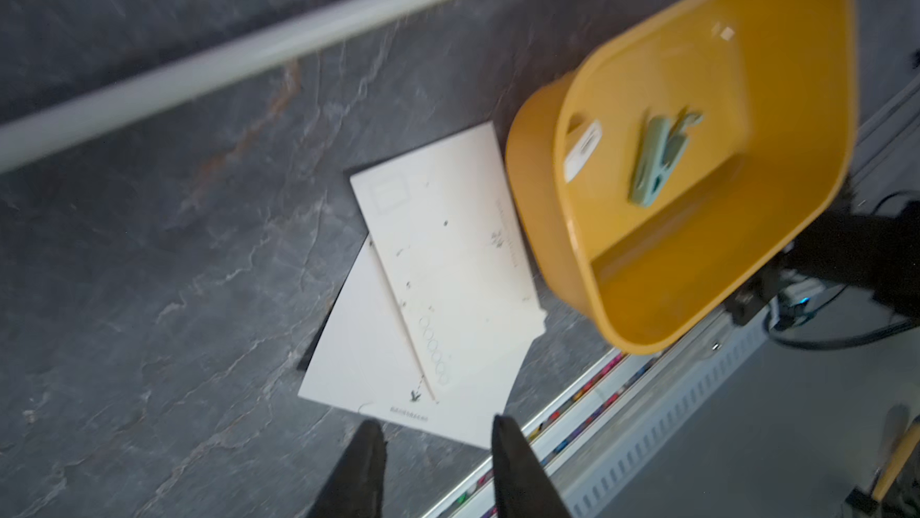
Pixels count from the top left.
Measured in the wrist cam image, the white rod seen at (76, 123)'s vertical distance from the end effector's aim line is 6 cm up.
The forward distance from the fingertips along the tool axis to the white rod seen at (76, 123) is 9 cm.
To grasp the white rod seen at (76, 123), the jaws have to slide left.
